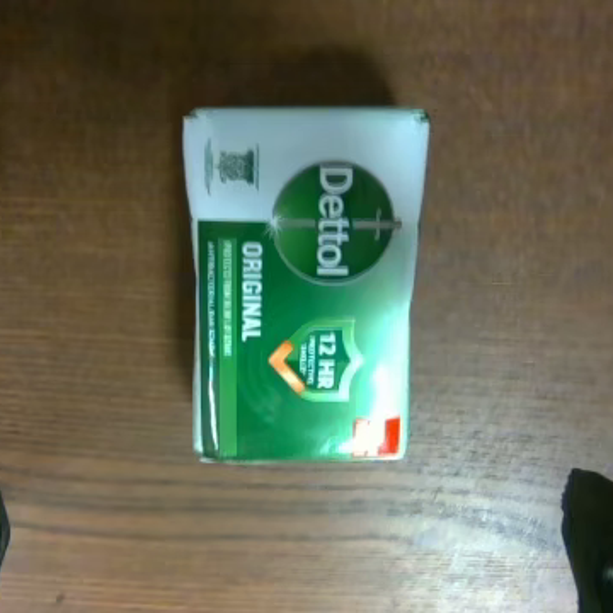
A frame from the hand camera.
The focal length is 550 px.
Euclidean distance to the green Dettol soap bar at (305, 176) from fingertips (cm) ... 7.2
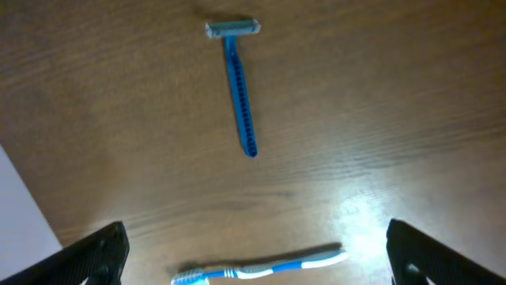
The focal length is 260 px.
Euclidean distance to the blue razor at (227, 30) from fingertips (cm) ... 16.3
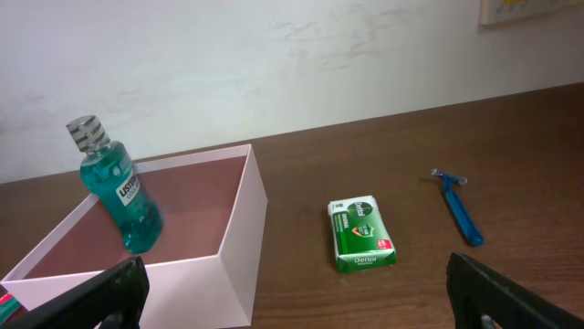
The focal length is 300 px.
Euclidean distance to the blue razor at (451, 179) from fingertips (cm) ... 34.8
